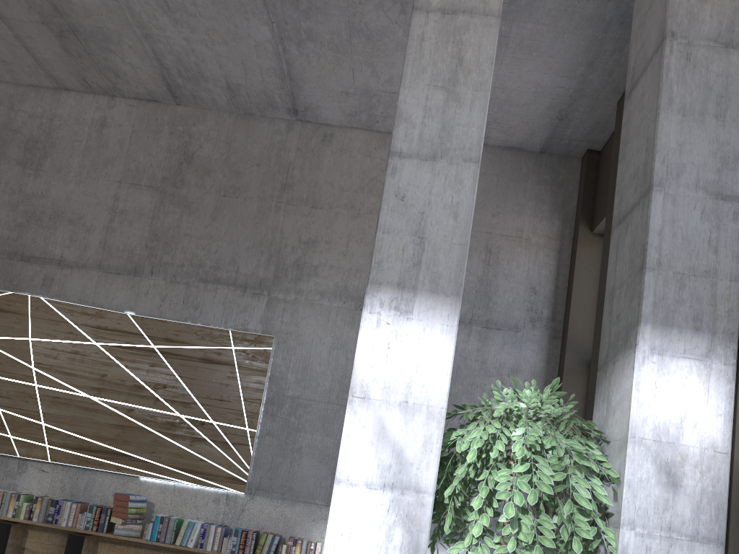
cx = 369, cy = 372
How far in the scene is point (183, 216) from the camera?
21.0ft

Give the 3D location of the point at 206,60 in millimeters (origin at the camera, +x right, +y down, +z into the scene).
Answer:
(-1490, -2847, 5771)

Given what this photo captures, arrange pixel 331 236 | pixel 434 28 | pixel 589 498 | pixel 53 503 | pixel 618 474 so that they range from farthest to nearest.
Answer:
pixel 331 236 → pixel 53 503 → pixel 434 28 → pixel 618 474 → pixel 589 498

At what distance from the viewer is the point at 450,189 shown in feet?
9.02

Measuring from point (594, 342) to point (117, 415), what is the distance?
171 inches

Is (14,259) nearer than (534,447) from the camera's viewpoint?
No

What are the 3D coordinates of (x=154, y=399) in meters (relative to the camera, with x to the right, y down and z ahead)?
(-2.05, 0.26, 6.03)

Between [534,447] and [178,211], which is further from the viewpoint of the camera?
[178,211]

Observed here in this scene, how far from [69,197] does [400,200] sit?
5009 mm

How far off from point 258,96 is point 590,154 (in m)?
3.31

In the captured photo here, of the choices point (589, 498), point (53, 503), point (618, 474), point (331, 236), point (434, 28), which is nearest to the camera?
point (589, 498)

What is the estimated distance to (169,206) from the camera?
6.42 metres

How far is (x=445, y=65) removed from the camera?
9.35ft

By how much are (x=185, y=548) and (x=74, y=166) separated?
4.04 meters

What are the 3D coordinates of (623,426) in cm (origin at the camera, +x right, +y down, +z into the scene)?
(105, 23, 262)

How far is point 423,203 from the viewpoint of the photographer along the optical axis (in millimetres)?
2744

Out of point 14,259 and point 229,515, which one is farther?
point 14,259

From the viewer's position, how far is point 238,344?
6130mm

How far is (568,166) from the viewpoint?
6381 millimetres

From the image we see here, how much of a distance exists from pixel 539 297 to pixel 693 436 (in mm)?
3765

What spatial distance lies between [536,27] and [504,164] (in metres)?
1.74

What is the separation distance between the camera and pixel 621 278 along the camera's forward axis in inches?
116

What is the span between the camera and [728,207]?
2699mm
